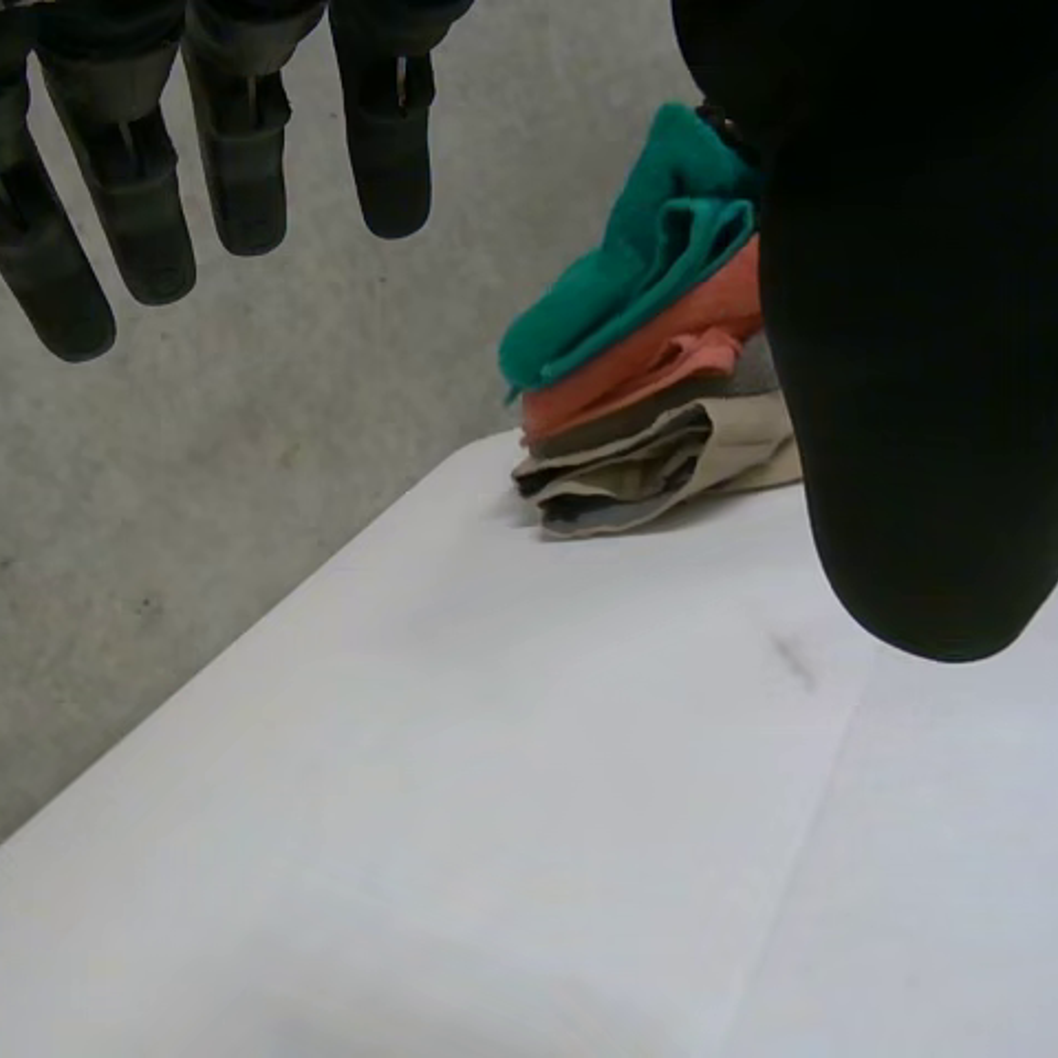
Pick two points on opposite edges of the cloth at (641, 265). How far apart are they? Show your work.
Physical span ≈ 16.3 cm
Edge pixels: (567, 374), (724, 145)
Span in the image = √((724 − 567)² + (374 − 145)²) = 278 px
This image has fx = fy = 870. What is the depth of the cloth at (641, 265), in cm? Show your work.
Depth = focal length × physical span / span in the image = 870 × 16.3 / 278 = 51.0 cm
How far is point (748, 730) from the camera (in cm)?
36.8
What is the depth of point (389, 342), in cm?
95.2
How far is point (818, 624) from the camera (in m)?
0.410
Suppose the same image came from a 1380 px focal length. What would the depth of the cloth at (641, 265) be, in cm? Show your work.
Depth = focal length × physical span / span in the image = 1380 × 16.3 / 278 = 80.9 cm
